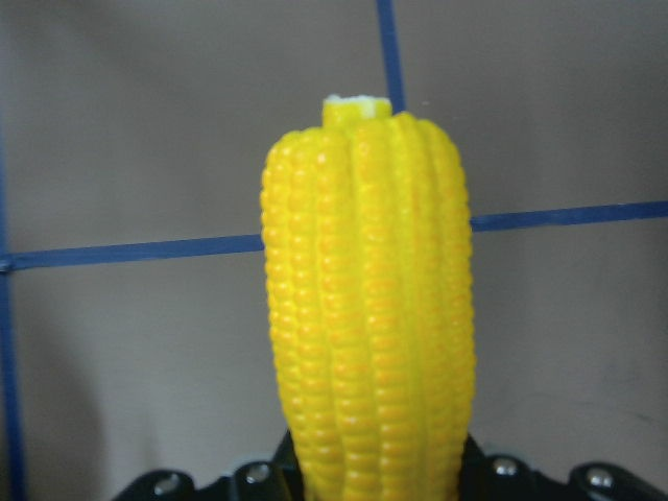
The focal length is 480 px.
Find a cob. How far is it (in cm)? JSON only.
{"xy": [365, 198], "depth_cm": 10.4}
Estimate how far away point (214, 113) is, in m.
0.287
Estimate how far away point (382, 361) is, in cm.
10.4
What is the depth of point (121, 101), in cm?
28.6
